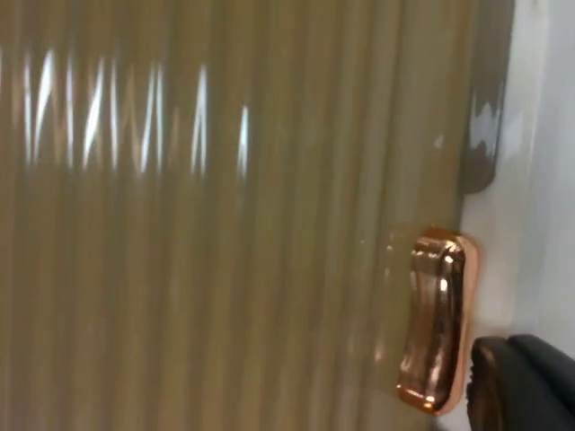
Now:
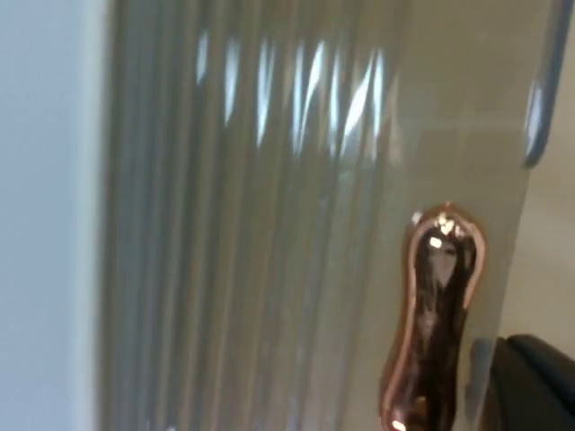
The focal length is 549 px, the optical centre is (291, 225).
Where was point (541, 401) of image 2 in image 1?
on the gripper
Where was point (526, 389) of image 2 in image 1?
on the gripper
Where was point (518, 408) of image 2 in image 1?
on the gripper
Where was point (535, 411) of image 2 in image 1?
on the gripper
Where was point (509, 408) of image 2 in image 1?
on the gripper
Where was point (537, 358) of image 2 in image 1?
on the gripper
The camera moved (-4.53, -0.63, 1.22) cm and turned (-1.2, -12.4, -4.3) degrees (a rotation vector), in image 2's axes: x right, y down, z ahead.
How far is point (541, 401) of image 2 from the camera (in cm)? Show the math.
In image 1: it moves with the camera, so can't triangulate
Depth ≈ 8.9 cm
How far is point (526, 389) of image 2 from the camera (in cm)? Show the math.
In image 1: it moves with the camera, so can't triangulate
Depth ≈ 9.3 cm
